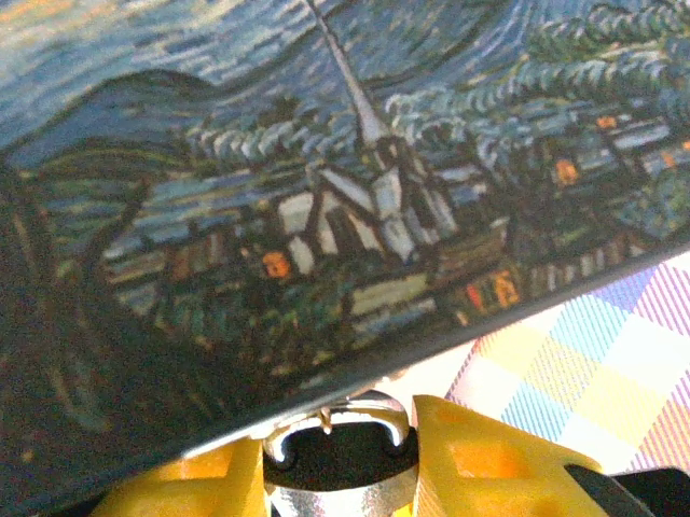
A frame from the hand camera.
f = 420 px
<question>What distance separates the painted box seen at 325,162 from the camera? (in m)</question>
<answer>Somewhere near 0.055 meters.</answer>
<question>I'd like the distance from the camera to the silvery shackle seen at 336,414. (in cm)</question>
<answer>6.8 centimeters.</answer>
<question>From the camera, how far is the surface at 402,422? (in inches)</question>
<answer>Estimated at 2.9 inches.</answer>
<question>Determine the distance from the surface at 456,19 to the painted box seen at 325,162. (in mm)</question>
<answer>About 30 millimeters apart.</answer>
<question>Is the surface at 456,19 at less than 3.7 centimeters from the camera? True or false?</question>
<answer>False.</answer>
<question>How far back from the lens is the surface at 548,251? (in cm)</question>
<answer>Looks like 5.6 centimeters.</answer>
